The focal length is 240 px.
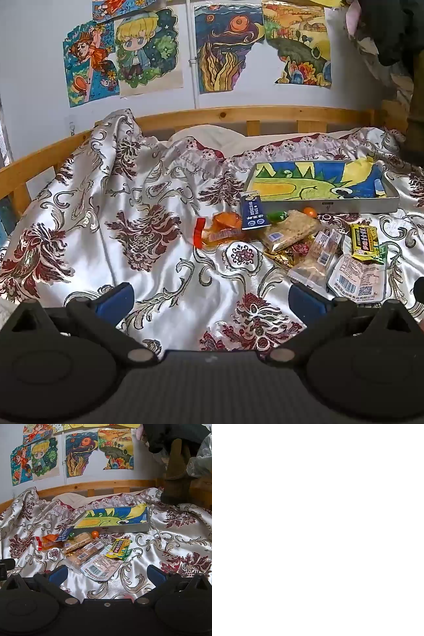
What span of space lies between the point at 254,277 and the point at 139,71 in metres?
0.862

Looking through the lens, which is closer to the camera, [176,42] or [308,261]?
[308,261]

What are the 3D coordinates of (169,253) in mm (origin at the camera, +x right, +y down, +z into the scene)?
(-65, 63, 362)

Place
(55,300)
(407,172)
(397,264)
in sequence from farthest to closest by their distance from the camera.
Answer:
(407,172)
(397,264)
(55,300)

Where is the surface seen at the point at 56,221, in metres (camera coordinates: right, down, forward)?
(-0.269, 0.013, 0.354)

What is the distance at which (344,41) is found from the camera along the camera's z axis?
68.6 centimetres

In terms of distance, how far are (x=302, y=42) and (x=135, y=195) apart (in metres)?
0.832

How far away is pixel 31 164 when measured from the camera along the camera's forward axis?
17.56 inches

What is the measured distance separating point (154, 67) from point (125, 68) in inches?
4.72

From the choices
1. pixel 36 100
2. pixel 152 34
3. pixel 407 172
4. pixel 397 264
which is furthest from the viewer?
pixel 36 100

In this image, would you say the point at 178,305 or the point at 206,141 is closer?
the point at 178,305

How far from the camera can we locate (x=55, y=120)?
87.6cm

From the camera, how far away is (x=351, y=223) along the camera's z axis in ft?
1.379

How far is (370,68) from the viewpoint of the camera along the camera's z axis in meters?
0.646

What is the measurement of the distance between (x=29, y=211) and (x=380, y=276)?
1.969 ft

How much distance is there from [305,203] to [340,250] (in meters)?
0.135

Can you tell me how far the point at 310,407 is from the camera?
0.119 ft

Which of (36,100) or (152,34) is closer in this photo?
(152,34)

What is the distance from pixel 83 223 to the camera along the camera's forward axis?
337 millimetres

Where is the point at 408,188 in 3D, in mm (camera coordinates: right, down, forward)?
(502, -69, 466)

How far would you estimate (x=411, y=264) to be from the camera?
0.903 ft

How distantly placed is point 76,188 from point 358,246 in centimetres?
55.7

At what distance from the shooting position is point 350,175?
59.6 centimetres
